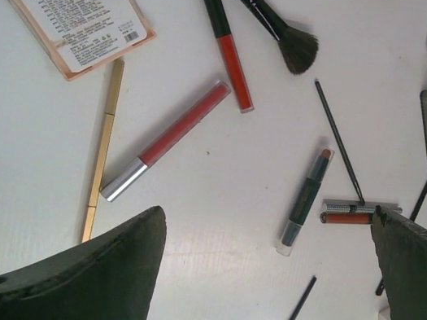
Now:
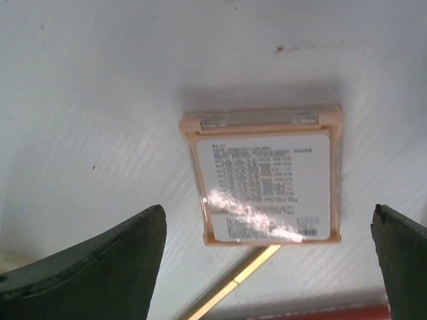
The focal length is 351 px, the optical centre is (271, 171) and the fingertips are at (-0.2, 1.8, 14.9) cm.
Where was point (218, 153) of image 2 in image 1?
out of view
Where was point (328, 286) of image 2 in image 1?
[181, 87]
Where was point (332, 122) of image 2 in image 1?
out of view
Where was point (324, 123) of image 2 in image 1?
out of view
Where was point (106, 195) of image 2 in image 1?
out of view
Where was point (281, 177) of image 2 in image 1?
out of view
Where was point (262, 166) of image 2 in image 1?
out of view
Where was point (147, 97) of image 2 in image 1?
out of view
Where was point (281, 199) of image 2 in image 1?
[98, 14]
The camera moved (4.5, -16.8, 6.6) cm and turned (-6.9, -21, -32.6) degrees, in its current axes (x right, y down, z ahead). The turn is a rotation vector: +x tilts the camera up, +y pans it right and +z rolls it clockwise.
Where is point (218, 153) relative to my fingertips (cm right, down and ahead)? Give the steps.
In image 1: out of view, so can't triangulate
Estimated depth ≈ 15.4 cm
Right of the camera = (x - centre x) × depth / focal length = (218 - 271) × 15.4 / 351 = -2.3 cm
Down from the camera = (y - centre y) × depth / focal length = (153 - 171) × 15.4 / 351 = -0.8 cm
Offset = (right, down, depth) - fingertips = (-2.3, -0.8, 15.4) - (-0.2, 1.8, 14.9) = (-2.1, -2.6, 0.5) cm
Is that point where the fingertips would close? no
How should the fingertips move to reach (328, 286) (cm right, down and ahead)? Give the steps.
In image 1: (181, 87)
Lens distortion: small
Corrected for the turn = (181, 87) rotated by (6.9, 21, 32.6) degrees = (378, 42)
Parallax in y = 42 - 286 = -244 px
Pixels from centre = 42 - 171 = -129 px
Depth = (focal length × move down - pixels from centre × move ahead) / parallax = (351 × (-16.8) - (-129) × 6.6) / (-244) = (-5896.8 - (-851.4)) / (-244) = -5045.4 / (-244) = 20.7 cm
Right of the camera = (x - centre x) × depth / focal length = (328 - 271) × 20.7 / 351 = 3.4 cm
Down from the camera = (y - centre y) × depth / focal length = (286 - 171) × 20.7 / 351 = 6.8 cm
Offset = (right, down, depth) - fingertips = (3.4, 6.8, 20.7) - (-0.2, 1.8, 14.9) = (3.6, 5.0, 5.8) cm
Is that point where the fingertips would close? no
